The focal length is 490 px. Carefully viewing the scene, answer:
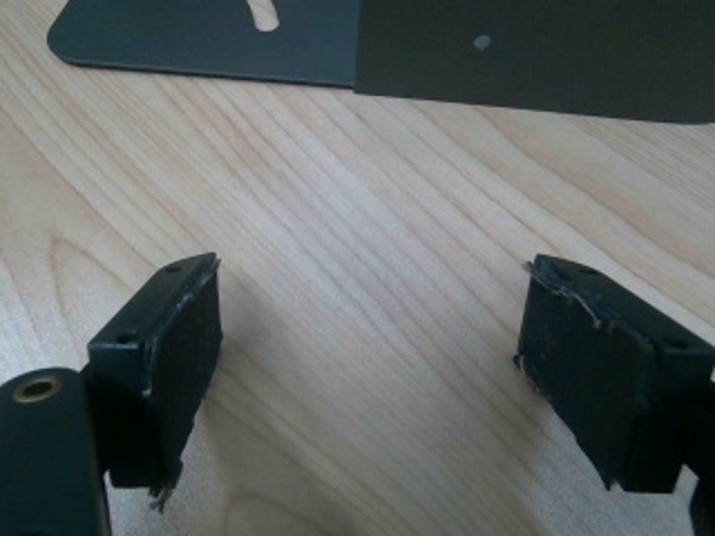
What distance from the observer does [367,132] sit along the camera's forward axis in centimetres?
13.7

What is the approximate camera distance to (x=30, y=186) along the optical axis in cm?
12.2

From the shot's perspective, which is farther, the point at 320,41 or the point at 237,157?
the point at 320,41

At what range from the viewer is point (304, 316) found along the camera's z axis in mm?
109

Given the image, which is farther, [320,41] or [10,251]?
[320,41]

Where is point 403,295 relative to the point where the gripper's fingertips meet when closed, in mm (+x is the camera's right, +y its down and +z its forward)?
(10, 0, 0)

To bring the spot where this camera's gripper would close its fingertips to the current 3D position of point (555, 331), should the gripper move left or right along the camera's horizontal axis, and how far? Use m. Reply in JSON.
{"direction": "right", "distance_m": 0.031}

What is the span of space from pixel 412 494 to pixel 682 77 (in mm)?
127

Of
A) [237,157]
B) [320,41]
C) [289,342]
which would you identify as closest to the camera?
[289,342]

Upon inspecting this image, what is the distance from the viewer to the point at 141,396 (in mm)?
60

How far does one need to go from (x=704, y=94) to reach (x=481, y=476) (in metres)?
0.12

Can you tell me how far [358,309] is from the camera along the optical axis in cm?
11.0

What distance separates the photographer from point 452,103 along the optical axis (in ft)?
0.47

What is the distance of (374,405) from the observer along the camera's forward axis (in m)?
0.10

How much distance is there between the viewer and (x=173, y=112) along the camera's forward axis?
0.451 ft

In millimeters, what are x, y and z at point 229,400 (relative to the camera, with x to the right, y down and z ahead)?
(-27, 27, 99)

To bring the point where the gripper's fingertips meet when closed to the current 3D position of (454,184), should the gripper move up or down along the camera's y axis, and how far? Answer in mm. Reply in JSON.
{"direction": "up", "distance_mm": 28}

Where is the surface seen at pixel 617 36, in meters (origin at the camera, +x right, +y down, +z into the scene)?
(0.066, -0.059, 0.128)

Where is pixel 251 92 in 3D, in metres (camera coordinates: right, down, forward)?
(-0.032, -0.052, 0.143)

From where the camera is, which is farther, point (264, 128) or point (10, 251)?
point (264, 128)

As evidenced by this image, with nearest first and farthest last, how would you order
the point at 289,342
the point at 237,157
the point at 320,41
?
the point at 289,342 → the point at 237,157 → the point at 320,41

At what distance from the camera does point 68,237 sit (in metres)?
0.12

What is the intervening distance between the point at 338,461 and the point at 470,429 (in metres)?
0.03

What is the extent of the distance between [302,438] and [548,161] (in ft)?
0.32

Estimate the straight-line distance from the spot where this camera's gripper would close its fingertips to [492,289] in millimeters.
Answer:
30

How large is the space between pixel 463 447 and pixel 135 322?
0.07 metres

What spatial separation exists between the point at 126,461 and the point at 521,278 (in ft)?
0.30
